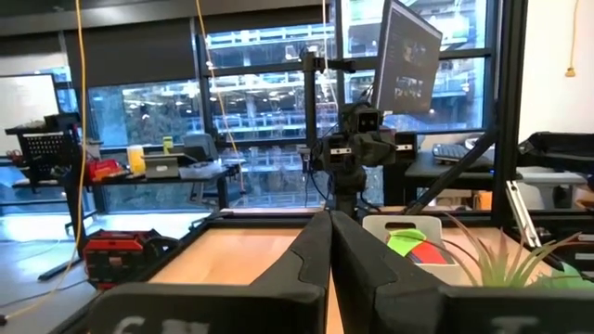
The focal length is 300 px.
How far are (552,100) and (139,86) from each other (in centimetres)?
412.4

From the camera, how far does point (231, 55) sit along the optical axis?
11.157ft

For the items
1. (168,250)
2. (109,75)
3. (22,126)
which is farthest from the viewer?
(109,75)

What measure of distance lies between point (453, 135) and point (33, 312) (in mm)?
3878

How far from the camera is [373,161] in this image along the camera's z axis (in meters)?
0.592

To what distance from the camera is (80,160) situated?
2.041 metres

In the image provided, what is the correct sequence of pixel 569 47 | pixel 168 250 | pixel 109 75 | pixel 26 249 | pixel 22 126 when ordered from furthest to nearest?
1. pixel 109 75
2. pixel 26 249
3. pixel 569 47
4. pixel 22 126
5. pixel 168 250

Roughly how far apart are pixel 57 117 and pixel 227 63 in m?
1.883

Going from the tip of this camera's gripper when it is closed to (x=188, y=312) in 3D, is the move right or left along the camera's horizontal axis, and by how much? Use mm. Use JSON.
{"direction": "left", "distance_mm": 23}

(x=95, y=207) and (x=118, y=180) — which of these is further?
(x=95, y=207)

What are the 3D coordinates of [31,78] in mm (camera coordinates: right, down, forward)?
(-2860, -976, 3163)

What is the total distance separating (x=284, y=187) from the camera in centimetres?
357.7

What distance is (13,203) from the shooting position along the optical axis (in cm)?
347.8

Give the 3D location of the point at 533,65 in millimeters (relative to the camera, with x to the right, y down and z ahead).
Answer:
(1971, -884, 2508)

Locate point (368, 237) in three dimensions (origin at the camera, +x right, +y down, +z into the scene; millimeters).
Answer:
(19, 18, 82)

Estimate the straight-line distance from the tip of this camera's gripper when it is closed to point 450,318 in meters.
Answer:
0.074

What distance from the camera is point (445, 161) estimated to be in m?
1.136

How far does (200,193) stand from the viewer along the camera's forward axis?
2.863 meters

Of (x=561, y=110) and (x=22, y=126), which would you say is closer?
(x=22, y=126)

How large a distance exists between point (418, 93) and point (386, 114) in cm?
30.4

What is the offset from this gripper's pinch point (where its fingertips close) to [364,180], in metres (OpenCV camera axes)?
(0.144, 0.006, 0.608)

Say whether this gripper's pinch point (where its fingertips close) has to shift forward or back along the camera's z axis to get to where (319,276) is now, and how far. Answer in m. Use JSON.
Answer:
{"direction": "back", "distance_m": 0.048}

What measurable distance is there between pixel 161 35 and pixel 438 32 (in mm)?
3056

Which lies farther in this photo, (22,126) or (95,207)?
(95,207)

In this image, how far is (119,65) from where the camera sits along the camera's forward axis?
3.373 metres

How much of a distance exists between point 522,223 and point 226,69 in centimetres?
333.8

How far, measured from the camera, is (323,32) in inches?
128.94
